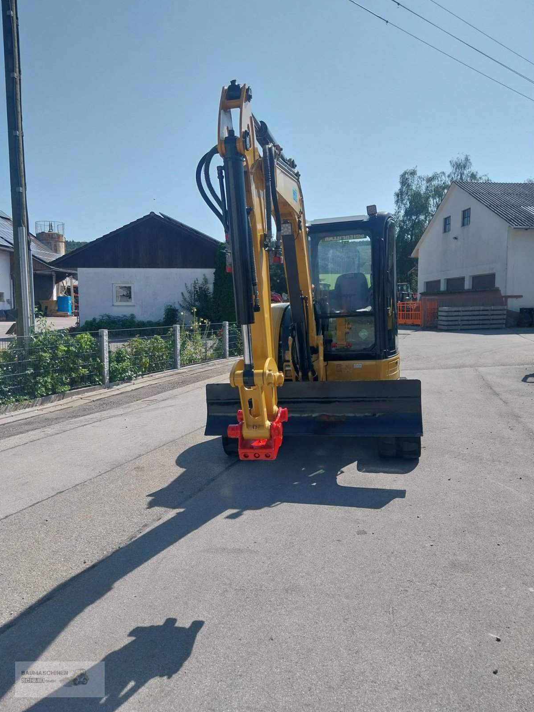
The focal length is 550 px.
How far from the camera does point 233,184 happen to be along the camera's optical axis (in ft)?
14.7

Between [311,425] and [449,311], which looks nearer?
[311,425]

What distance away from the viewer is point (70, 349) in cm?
1076

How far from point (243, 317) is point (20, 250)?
8.15 meters

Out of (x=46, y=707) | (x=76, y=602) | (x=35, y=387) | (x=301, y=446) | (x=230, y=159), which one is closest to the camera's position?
(x=46, y=707)

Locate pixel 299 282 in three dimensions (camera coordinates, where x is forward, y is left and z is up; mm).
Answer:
(6206, -363, 820)

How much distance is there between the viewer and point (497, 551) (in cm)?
390

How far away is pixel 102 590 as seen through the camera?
350cm

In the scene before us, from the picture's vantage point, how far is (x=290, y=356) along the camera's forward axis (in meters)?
6.47

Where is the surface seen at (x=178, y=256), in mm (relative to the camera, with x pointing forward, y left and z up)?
(26640, 4246, 4786)

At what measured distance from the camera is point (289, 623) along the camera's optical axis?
308cm

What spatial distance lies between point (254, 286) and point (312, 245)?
2.62 metres

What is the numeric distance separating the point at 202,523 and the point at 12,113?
972cm

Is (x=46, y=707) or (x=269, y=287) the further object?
(x=269, y=287)

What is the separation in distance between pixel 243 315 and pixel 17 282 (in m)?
7.88

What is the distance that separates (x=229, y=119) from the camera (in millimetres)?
4651

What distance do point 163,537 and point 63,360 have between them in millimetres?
7245

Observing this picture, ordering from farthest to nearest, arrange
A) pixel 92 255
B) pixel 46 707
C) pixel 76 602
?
pixel 92 255 → pixel 76 602 → pixel 46 707

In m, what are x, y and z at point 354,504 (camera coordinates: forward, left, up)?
(4.85, -0.77, -1.30)

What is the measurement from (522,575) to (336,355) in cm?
357

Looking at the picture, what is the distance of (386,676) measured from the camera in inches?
104

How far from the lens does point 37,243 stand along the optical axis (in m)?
41.9

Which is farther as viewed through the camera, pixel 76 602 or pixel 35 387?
pixel 35 387
